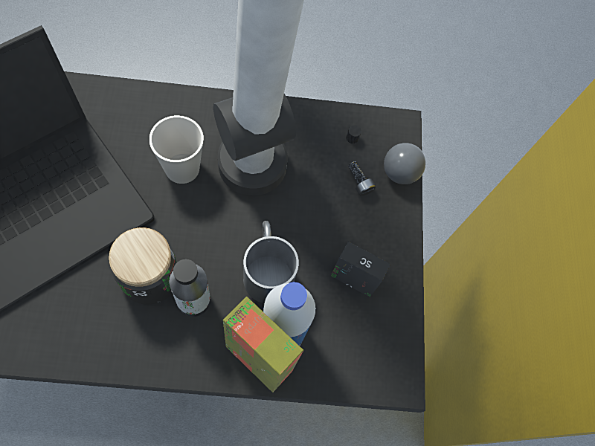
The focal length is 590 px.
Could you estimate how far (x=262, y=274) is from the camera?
2.939 ft

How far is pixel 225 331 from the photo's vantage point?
0.748m

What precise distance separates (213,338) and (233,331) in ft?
0.542

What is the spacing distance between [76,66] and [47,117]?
47.74 inches

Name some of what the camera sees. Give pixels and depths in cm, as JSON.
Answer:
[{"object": "jar", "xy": [143, 264], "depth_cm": 78.6}, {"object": "bolt", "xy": [361, 180], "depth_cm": 95.2}, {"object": "bottle", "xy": [190, 288], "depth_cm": 75.9}, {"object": "ball", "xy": [404, 163], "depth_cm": 92.5}]

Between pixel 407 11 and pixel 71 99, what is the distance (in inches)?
64.34

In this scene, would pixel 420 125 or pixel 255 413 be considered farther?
pixel 255 413

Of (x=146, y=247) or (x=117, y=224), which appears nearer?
(x=146, y=247)

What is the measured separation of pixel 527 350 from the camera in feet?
3.546

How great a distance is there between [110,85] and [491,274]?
0.860m

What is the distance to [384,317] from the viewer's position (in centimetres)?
89.2

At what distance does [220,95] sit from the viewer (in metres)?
1.015

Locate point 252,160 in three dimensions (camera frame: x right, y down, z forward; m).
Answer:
(-0.067, -0.093, 0.885)

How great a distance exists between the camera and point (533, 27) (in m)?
2.250

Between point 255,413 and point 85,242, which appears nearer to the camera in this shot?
point 85,242

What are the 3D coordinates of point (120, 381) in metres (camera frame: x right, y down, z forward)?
(-0.246, 0.221, 0.823)

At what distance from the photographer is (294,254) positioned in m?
0.831

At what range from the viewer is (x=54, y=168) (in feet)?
3.028
